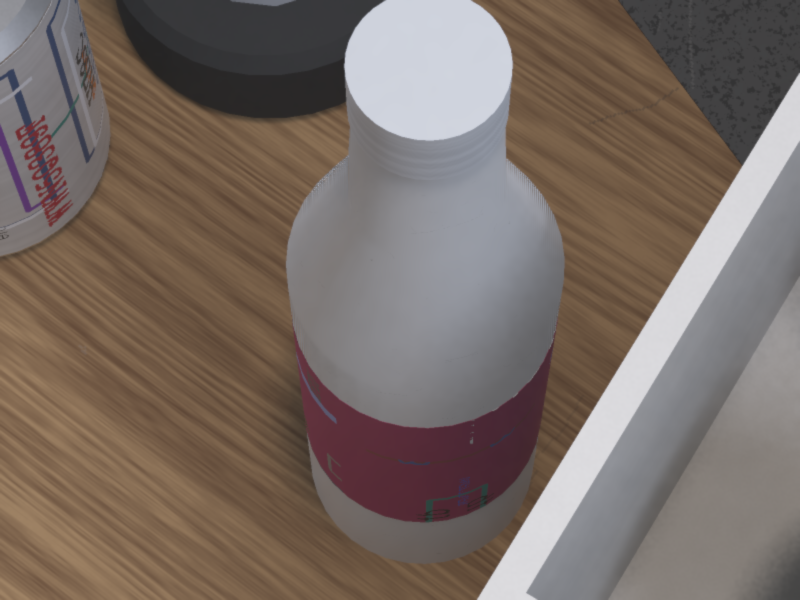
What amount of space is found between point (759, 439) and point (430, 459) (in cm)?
13.0

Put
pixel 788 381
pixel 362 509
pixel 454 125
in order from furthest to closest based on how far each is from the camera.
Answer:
pixel 788 381 > pixel 362 509 > pixel 454 125

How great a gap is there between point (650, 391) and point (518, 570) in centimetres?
4.1

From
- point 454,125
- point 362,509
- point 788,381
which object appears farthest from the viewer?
point 788,381

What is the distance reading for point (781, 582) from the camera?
61.9 centimetres

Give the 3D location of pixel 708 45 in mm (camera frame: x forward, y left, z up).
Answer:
(680, -89, 73)

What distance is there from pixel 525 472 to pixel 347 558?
0.190 feet

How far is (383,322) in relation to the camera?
48.2cm

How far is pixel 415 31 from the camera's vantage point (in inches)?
16.67

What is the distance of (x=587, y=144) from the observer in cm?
67.0

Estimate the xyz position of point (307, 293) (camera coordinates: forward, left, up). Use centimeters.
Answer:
(49.6, 1.9, 0.1)

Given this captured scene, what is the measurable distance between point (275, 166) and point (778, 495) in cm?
16.8

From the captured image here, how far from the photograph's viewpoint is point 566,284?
65.4 cm

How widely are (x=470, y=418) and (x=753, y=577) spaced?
137 millimetres

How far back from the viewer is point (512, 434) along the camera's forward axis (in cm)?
54.8

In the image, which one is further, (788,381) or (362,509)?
(788,381)

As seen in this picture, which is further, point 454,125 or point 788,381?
point 788,381

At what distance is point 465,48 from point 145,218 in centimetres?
25.5

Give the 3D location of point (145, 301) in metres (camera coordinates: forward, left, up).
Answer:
(0.653, 0.070, 0.000)

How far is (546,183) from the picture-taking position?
66.5 centimetres

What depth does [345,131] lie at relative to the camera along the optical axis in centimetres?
67.1

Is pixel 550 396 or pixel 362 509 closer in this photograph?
pixel 362 509

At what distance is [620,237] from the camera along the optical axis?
0.659m
